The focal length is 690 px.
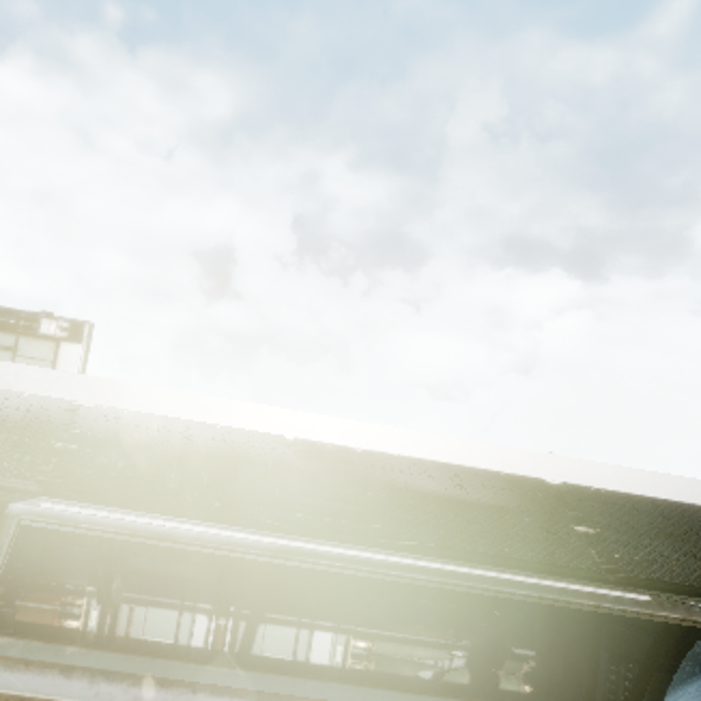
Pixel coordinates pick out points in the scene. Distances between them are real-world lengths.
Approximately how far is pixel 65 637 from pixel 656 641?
8069 millimetres

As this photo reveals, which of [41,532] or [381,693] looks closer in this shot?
[381,693]

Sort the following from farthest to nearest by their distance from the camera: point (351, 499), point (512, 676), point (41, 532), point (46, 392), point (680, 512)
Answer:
point (512, 676) > point (41, 532) > point (680, 512) > point (46, 392) > point (351, 499)

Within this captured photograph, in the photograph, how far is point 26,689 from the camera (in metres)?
2.29

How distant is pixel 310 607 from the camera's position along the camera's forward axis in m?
10.2

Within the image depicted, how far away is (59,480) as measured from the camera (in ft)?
12.9

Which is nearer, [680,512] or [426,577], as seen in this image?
[426,577]

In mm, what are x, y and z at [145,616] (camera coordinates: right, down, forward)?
(-3061, 3994, 9550)

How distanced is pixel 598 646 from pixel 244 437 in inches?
308

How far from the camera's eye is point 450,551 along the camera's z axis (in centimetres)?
446

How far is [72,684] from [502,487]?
11.8 feet

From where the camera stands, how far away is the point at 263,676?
2.65m

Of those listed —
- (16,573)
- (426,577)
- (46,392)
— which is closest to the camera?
(426,577)

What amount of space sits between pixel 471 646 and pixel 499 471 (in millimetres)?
6664

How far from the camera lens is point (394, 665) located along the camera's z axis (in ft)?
33.9

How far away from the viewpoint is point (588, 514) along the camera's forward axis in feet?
17.1

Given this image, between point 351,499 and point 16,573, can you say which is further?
point 16,573

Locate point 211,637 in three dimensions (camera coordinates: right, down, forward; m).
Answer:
(-2.05, 4.26, 9.54)

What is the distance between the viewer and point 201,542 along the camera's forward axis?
3.10 metres

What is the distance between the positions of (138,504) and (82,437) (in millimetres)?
774

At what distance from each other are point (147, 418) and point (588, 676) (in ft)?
27.6

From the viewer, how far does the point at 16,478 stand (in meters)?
3.82

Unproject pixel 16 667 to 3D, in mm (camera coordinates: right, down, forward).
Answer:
(-1268, 1215, 2345)
